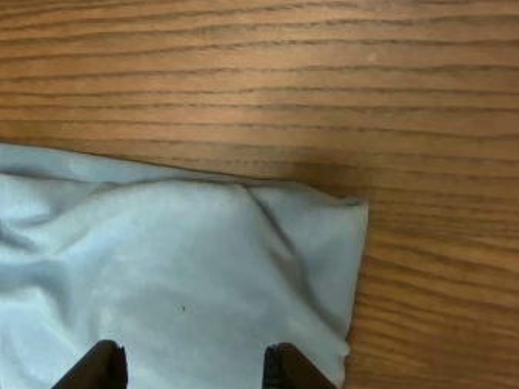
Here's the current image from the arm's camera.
Does the cloth near column 23, row 251 lie left or right of the jaws?
(A) left
(B) right
Answer: A
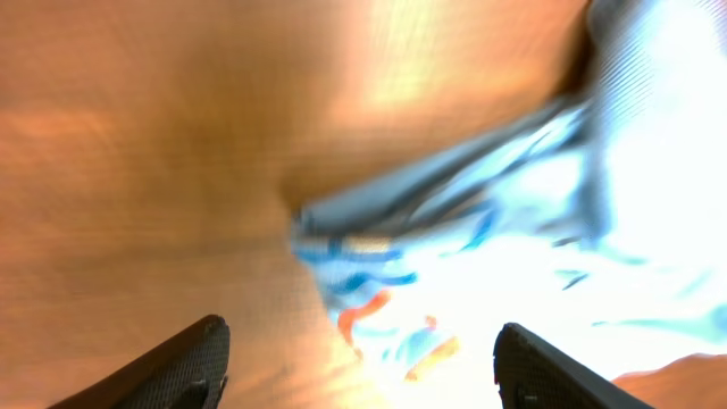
Does the cloth near column 557, row 219 lie left or right of the jaws?
(A) right
(B) left
Answer: A
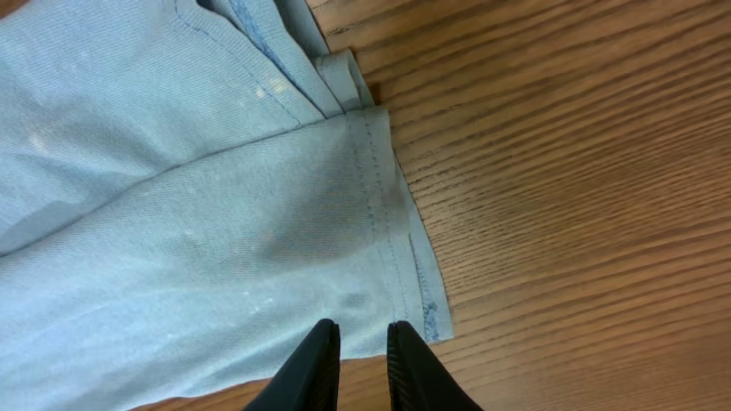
Does the cloth near column 211, row 226 lie left or right of the jaws?
(A) left
(B) right
Answer: A
